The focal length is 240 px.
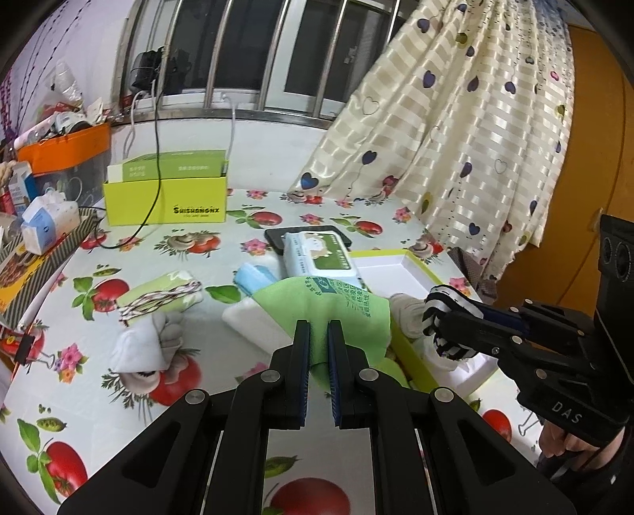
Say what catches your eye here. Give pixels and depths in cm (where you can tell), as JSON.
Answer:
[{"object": "braided cord", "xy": [167, 295]}, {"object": "yellow-green box", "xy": [167, 198], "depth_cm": 39.2}, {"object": "striped sock", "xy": [455, 298], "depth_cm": 13.2}, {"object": "white tray", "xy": [396, 266], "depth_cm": 45.9}, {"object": "curtain", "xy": [456, 139], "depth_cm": 55.2}, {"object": "green printed cloth", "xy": [337, 305], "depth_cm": 13.3}]

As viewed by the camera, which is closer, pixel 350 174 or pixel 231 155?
pixel 231 155

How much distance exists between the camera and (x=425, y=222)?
69.7 centimetres

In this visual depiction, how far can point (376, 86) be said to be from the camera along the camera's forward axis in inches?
18.68

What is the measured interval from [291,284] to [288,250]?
20.6cm

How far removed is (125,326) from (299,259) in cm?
24.3

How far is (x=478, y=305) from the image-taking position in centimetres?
12.8

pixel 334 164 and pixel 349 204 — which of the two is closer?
pixel 334 164

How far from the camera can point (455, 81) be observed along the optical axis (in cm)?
42.4

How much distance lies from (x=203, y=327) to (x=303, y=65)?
67.5 centimetres

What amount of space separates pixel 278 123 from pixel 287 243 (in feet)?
1.234

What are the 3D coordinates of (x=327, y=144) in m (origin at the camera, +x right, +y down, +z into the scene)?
(0.032, -0.308, 0.566)

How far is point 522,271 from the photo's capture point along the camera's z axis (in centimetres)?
76.1

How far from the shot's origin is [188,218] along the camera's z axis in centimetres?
43.4

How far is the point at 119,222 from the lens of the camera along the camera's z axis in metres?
0.378

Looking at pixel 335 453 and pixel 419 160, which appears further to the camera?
pixel 419 160

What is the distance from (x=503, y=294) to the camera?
33.54 inches

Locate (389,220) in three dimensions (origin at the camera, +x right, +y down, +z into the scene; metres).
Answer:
(0.194, -0.121, 0.612)
